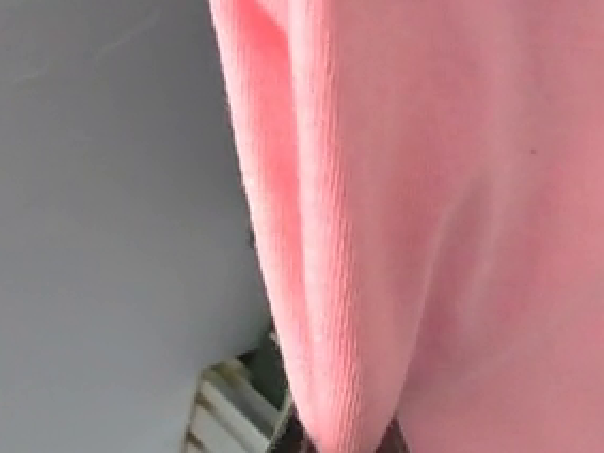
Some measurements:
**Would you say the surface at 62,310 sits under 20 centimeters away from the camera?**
No

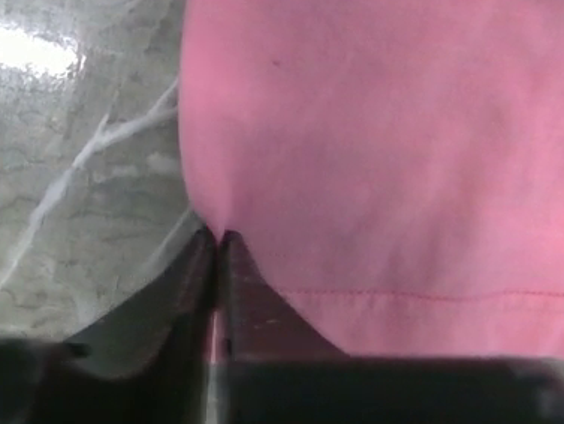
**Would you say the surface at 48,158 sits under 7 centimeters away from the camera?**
No

